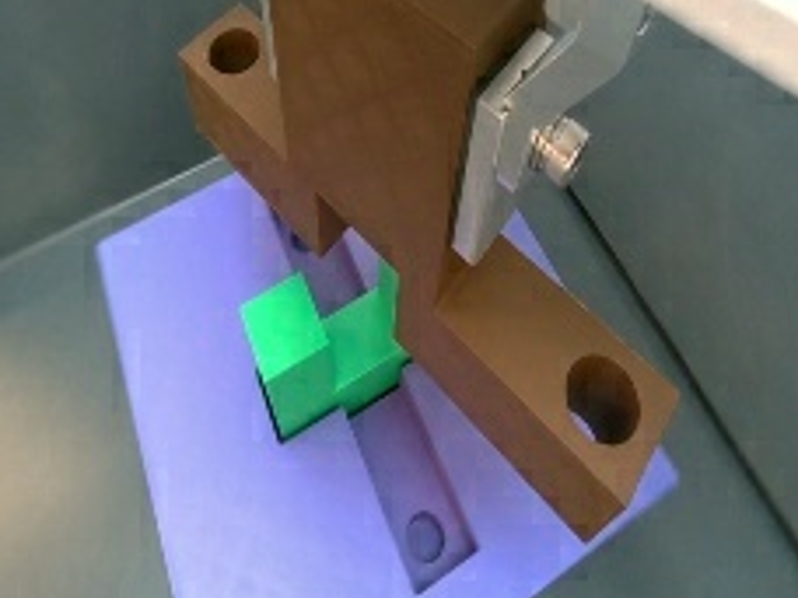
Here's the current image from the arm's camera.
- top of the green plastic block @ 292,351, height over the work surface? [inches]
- It reaches 4.1 in.
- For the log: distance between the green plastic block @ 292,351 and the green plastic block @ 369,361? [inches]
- Straight line: 2.2 in.
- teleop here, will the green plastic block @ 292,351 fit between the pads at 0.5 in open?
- No
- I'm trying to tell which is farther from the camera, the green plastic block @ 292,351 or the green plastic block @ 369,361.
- The green plastic block @ 369,361 lies farther out.
